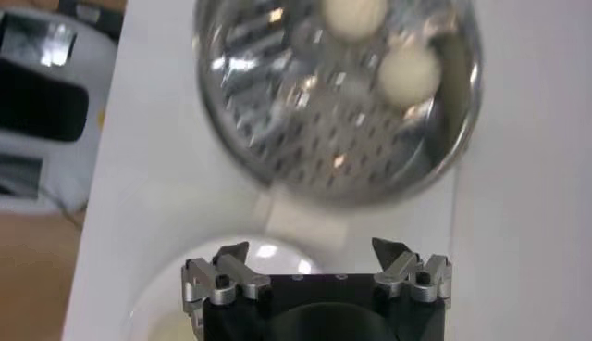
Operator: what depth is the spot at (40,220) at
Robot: 104.3cm
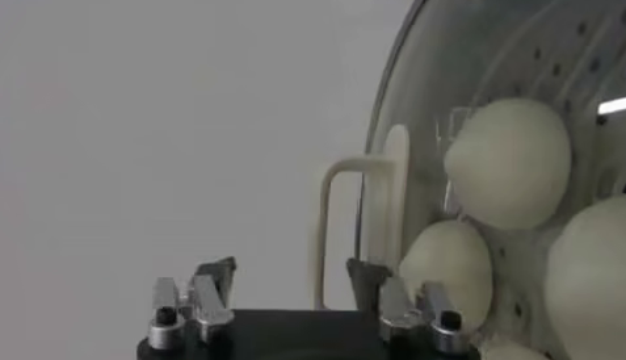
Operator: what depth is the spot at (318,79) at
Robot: 53.4cm
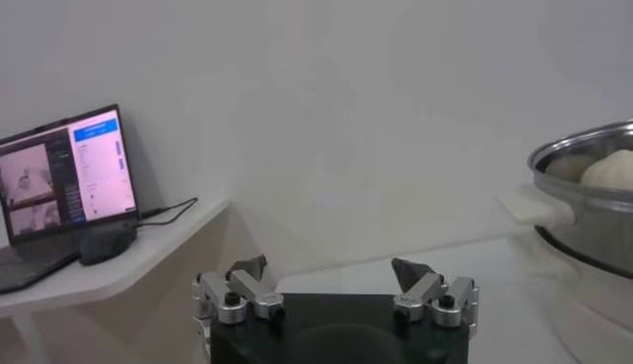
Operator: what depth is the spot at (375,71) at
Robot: 59.9cm
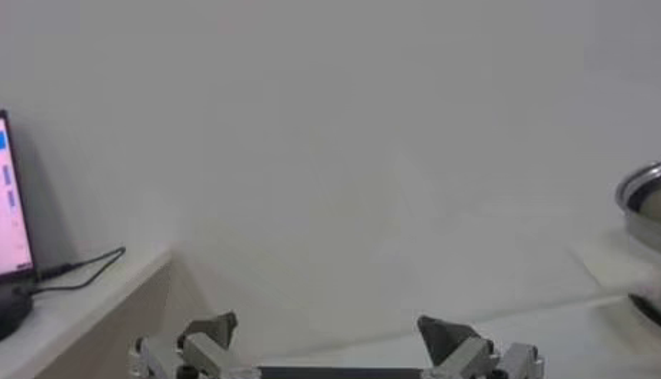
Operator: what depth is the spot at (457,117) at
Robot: 60.6cm
